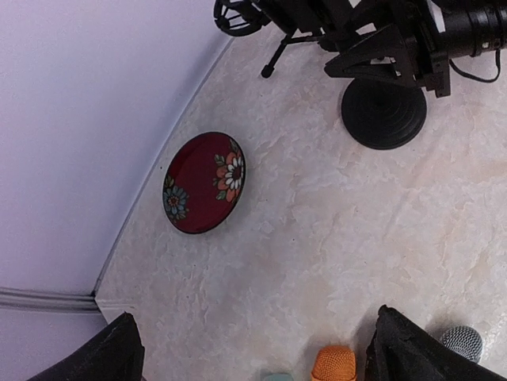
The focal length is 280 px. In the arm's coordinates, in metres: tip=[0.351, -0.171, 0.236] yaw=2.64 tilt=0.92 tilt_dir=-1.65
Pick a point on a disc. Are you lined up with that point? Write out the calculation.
Disc: at (383, 114)
Going straight down, the gripper lands at: (355, 298)
Offset right in the image ≈ 0.065 m
Offset up in the image ≈ 0.203 m
Image right, in the arm's axes = (cos(yaw), sin(yaw)) = (cos(2.64), sin(2.64)) = (-0.877, 0.481)
Image up, in the arm's axes = (-sin(yaw), cos(yaw)) = (-0.481, -0.877)
Move = offset right × image right + offset up × image up = 0.065 × (-0.877, 0.481) + 0.203 × (-0.481, -0.877) = (-0.155, -0.147) m
New position = tip + move = (0.351, -0.171) + (-0.155, -0.147) = (0.196, -0.318) m
Length of the move = √((-0.155)² + (-0.147)²) = 0.214 m
Lined up (within 0.02 m)? 0.214 ≥ 0.02, so no
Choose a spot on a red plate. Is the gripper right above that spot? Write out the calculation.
Red plate: at (204, 178)
Going straight down, the gripper lands at: (355, 298)
Offset right in the image ≈ -0.204 m
Offset up in the image ≈ 0.183 m
Image right, in the arm's axes = (cos(yaw), sin(yaw)) = (cos(2.64), sin(2.64)) = (-0.877, 0.481)
Image up, in the arm's axes = (-sin(yaw), cos(yaw)) = (-0.481, -0.877)
Move = offset right × image right + offset up × image up = -0.204 × (-0.877, 0.481) + 0.183 × (-0.481, -0.877) = (0.091, -0.259) m
New position = tip + move = (0.351, -0.171) + (0.091, -0.259) = (0.442, -0.430) m
Length of the move = √(0.091² + (-0.259)²) = 0.275 m
Lined up (within 0.02 m)? 0.275 ≥ 0.02, so no
